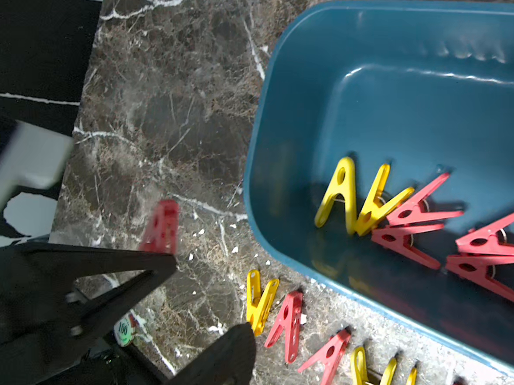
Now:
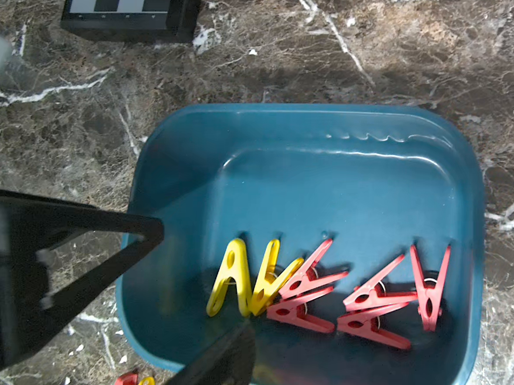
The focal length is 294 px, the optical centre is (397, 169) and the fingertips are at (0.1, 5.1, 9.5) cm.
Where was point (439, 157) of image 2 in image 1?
out of view
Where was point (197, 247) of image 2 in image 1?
[308, 159]
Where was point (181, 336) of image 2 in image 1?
[291, 238]
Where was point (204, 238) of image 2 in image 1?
[315, 152]
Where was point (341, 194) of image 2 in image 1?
[464, 127]
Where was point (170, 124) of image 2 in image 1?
[301, 23]
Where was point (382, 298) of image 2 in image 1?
[502, 247]
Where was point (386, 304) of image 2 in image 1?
[507, 254]
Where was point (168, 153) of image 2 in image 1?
[292, 58]
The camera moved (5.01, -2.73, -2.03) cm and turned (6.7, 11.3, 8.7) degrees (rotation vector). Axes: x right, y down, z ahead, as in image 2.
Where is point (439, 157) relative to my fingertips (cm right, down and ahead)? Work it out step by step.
Same point in image 1: out of view, so can't triangulate
Depth by eye ≈ 22.9 cm
Right of the camera = (x - centre x) · depth / focal length = (439 - 397) · 22.9 / 294 = 3.3 cm
Down from the camera = (y - centre y) · depth / focal length = (157 - 169) · 22.9 / 294 = -0.9 cm
From the fingertips = (right, down, depth) - fingertips = (3.3, -0.9, 22.9) - (0.1, 5.1, 9.5) = (3.2, -6.0, 13.4) cm
Between the fingers? no
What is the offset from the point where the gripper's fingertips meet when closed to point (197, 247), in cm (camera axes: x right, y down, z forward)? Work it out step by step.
Same point in image 1: (308, 159)
Lens distortion: small
With the camera's turn undone = (308, 159) rotated by (-6.7, -11.3, -8.7) degrees = (241, 214)
Disparity in x = 241 - 197 = 44 px
Pixels from centre = 241 - 397 = -156 px
Depth = (focal length · move right - pixels from centre · move ahead) / disparity = (294 · 5.01 - (-156) · (-2.03)) / 44 = (1472.94 - 316.68) / 44 = 1156.26 / 44 = 26.3 cm
Right of the camera ≈ -17.8 cm
Down from the camera ≈ 6.5 cm
From the fingertips = (right, down, depth) - fingertips = (-17.8, 6.5, 26.3) - (0.1, 5.1, 9.5) = (-17.9, 1.4, 16.8) cm
Between the fingers? no
